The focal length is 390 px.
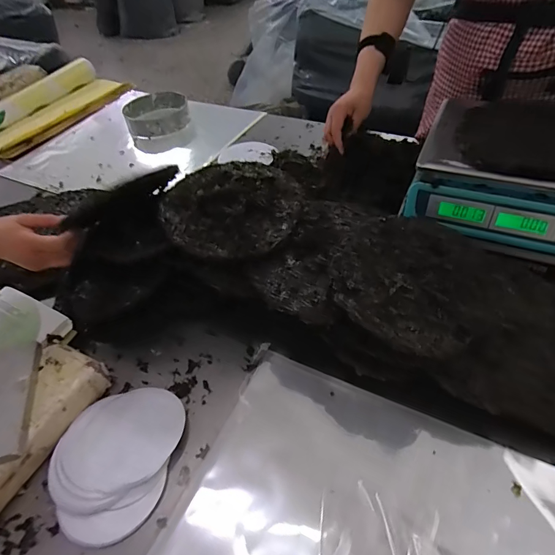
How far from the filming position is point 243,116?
3.864 feet

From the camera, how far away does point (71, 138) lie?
1.075 metres

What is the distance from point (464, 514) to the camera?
16.03 inches

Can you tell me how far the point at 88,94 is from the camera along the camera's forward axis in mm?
1227

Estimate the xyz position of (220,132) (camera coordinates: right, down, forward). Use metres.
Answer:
(-0.168, -0.431, 1.155)

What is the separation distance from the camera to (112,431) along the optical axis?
489 mm

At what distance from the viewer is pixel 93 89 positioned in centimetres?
123.9

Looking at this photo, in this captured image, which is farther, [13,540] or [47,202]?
[47,202]

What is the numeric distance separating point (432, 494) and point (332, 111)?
61.6cm

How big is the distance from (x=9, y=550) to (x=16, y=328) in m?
0.280

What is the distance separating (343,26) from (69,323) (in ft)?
4.460

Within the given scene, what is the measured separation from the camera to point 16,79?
129.0cm

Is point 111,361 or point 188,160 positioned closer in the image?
point 111,361

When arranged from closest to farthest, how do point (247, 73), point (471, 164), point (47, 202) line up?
point (471, 164), point (47, 202), point (247, 73)

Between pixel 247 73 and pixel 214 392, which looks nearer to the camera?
pixel 214 392

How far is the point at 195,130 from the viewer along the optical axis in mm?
1106

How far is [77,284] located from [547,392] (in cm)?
68.7

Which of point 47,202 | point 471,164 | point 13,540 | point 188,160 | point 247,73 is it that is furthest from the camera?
point 247,73

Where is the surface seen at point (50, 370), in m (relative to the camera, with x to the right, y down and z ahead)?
(-0.304, 0.124, 0.523)

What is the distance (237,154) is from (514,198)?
0.595 m

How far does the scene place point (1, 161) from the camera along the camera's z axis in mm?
1044

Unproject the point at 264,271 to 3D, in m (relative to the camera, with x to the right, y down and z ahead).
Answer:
(-0.017, -0.008, 0.497)

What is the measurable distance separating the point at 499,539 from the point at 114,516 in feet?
1.336
